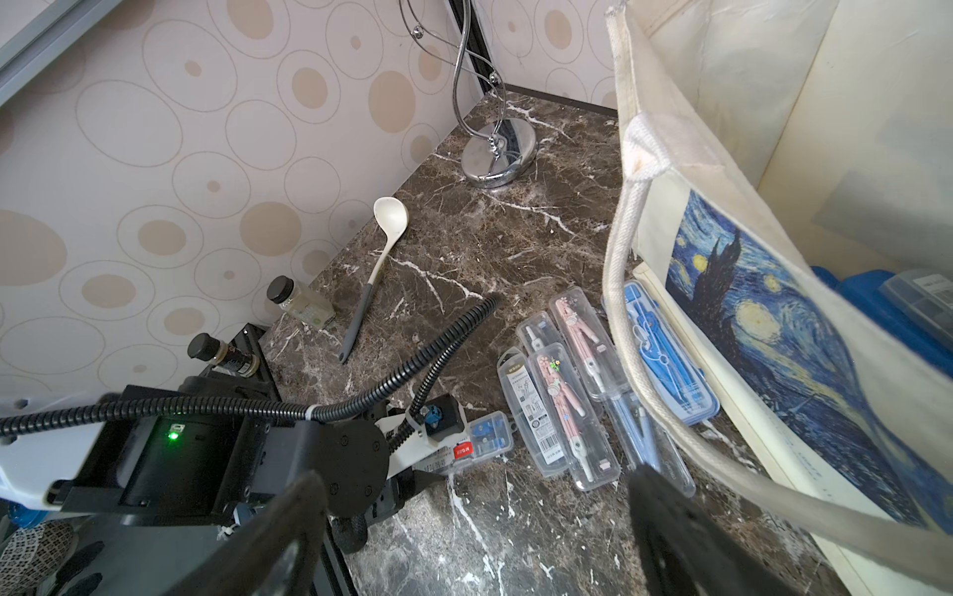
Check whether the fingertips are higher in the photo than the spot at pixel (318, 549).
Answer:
yes
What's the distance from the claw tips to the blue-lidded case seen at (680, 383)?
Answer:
~320 mm
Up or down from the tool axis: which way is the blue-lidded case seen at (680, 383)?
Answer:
down
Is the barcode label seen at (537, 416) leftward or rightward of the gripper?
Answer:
right
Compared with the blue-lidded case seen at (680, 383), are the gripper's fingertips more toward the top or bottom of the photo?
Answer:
bottom
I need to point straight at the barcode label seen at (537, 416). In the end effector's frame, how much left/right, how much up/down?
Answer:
right 68 mm, down 192 mm
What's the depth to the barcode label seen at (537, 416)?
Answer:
~373 mm
